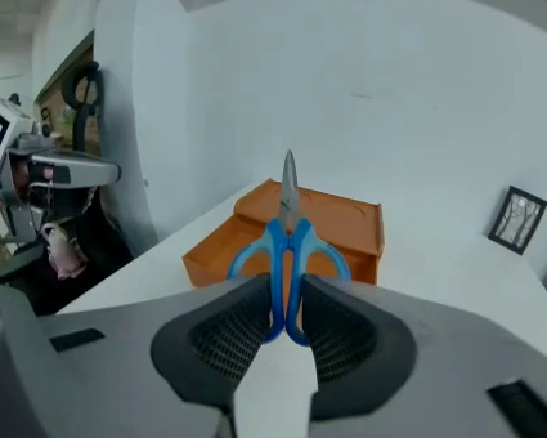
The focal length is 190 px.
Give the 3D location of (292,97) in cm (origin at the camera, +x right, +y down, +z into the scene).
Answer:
(5.3, -33.7, 47.1)

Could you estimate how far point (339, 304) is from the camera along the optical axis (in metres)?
0.082

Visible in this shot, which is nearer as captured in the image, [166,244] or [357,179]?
[166,244]

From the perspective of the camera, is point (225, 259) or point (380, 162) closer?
point (225, 259)

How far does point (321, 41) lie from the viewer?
363 millimetres

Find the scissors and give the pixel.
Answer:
(290, 245)

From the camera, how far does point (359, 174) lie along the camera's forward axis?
0.505m

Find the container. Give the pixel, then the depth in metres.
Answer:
(327, 218), 0.368 metres

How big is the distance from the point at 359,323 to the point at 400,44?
572mm

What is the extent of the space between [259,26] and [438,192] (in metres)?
0.708

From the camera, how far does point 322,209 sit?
394 mm

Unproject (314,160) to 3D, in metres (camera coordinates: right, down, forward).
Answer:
(0.120, -0.168, 0.539)

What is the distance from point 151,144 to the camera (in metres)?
0.598

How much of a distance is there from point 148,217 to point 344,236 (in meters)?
0.734

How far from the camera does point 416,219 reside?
49.5 centimetres

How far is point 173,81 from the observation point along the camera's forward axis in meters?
0.554

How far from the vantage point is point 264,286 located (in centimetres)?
11.0

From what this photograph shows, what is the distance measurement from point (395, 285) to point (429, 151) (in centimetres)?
34.7

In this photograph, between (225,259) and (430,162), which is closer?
(225,259)
